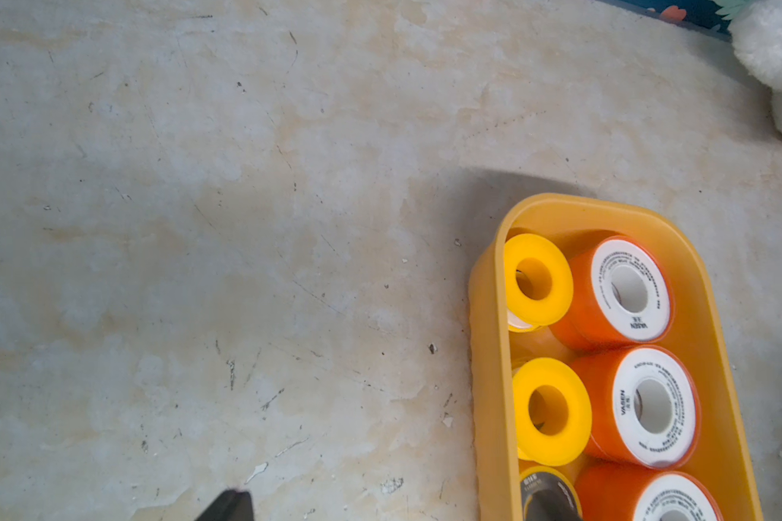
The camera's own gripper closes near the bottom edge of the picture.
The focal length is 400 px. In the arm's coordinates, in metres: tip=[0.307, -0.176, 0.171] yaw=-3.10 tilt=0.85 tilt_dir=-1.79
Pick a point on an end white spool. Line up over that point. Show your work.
End white spool: at (630, 287)
Spot straight below the gripper: (326, 463)
Offset right in the image ≈ 0.200 m
Offset up in the image ≈ 0.105 m
Image right, in the arm's axes = (cos(yaw), sin(yaw)) = (cos(-3.10), sin(-3.10)) = (-0.999, -0.042)
Image up, in the arm's axes = (-sin(yaw), cos(yaw)) = (0.042, -0.999)
Move = offset right × image right + offset up × image up = 0.200 × (-0.999, -0.042) + 0.105 × (0.042, -0.999) = (-0.195, -0.113) m
Target = tip + move = (0.307, -0.176) + (-0.195, -0.113) = (0.112, -0.289) m
Distance to move = √((-0.195)² + (-0.113)²) = 0.225 m
Lined up before moving (within 0.02 m)? 0.225 ≥ 0.02, so no
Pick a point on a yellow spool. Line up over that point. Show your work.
Yellow spool: at (539, 277)
Spot straight below the gripper: (326, 463)
Offset right in the image ≈ 0.132 m
Offset up in the image ≈ 0.109 m
Image right, in the arm's axes = (cos(yaw), sin(yaw)) = (cos(-3.10), sin(-3.10)) = (-0.999, -0.042)
Image up, in the arm's axes = (-sin(yaw), cos(yaw)) = (0.042, -0.999)
Move = offset right × image right + offset up × image up = 0.132 × (-0.999, -0.042) + 0.109 × (0.042, -0.999) = (-0.127, -0.114) m
Target = tip + move = (0.307, -0.176) + (-0.127, -0.114) = (0.180, -0.290) m
Distance to move = √((-0.127)² + (-0.114)²) = 0.171 m
Lined up before moving (within 0.02 m)? 0.171 ≥ 0.02, so no
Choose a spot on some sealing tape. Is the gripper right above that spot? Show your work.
Sealing tape: at (649, 512)
Spot straight below the gripper: (326, 463)
Offset right in the image ≈ 0.175 m
Offset up in the image ≈ -0.024 m
Image right, in the arm's axes = (cos(yaw), sin(yaw)) = (cos(-3.10), sin(-3.10)) = (-0.999, -0.042)
Image up, in the arm's axes = (-sin(yaw), cos(yaw)) = (0.042, -0.999)
Move = offset right × image right + offset up × image up = 0.175 × (-0.999, -0.042) + (-0.024) × (0.042, -0.999) = (-0.176, 0.017) m
Target = tip + move = (0.307, -0.176) + (-0.176, 0.017) = (0.131, -0.159) m
Distance to move = √((-0.176)² + 0.017²) = 0.177 m
Lined up (within 0.02 m)? 0.177 ≥ 0.02, so no
